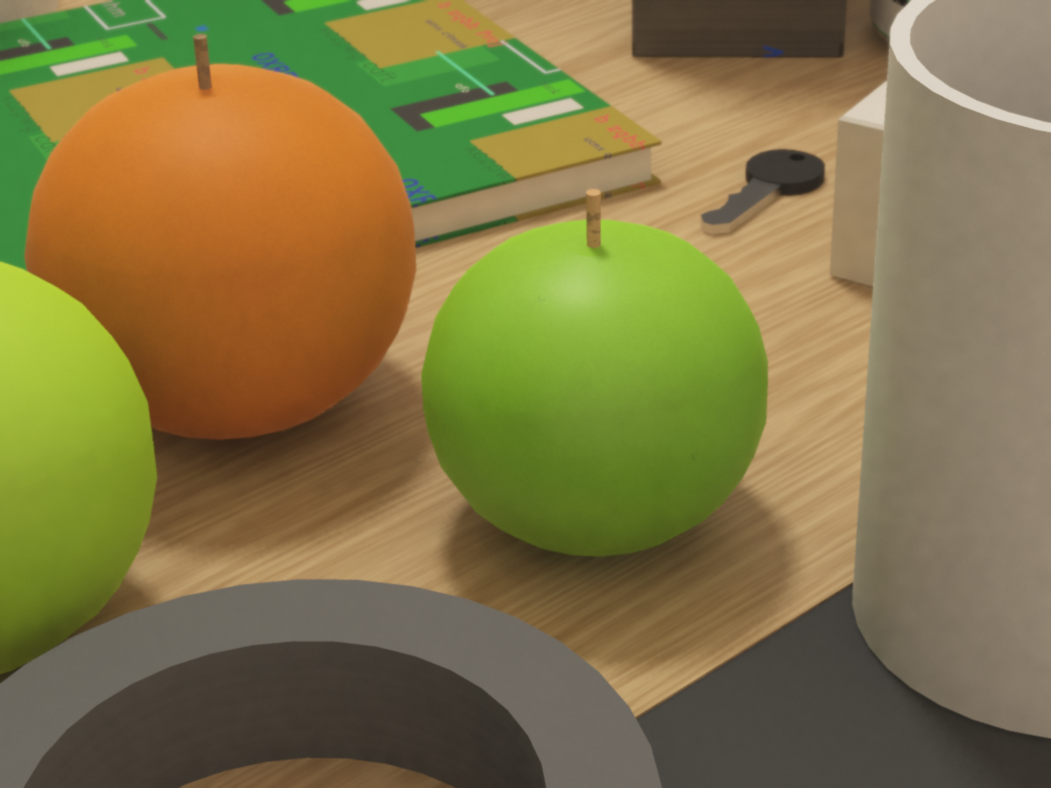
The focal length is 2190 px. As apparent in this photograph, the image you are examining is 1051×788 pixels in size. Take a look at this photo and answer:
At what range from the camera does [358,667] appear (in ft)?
1.132

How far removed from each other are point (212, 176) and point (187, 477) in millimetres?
64

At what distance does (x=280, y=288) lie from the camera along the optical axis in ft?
1.309

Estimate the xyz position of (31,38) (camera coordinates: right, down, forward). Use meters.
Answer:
(-0.134, -0.096, 0.592)

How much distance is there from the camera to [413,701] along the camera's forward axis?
345mm

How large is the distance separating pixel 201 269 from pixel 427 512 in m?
0.064

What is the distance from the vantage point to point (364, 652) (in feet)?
1.126

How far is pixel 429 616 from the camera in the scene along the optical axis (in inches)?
13.70

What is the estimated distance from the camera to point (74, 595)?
0.354 meters

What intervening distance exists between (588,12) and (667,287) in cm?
26.9

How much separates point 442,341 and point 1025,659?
113 mm

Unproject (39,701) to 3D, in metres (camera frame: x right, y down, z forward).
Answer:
(-0.074, 0.047, 0.332)

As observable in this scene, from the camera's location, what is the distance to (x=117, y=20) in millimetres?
601

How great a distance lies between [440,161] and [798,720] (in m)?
0.203

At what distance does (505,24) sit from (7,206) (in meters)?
0.174

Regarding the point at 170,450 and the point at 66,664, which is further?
the point at 170,450

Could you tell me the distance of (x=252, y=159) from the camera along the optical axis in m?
0.400

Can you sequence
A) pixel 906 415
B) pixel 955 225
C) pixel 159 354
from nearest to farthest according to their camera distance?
pixel 955 225 < pixel 906 415 < pixel 159 354

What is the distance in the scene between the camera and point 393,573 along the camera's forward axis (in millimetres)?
399

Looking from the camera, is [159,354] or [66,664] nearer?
[66,664]

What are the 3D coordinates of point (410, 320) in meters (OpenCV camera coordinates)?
(-0.025, -0.016, 0.478)

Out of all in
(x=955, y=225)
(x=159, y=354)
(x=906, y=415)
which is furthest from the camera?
(x=159, y=354)

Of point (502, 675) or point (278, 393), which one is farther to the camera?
point (278, 393)
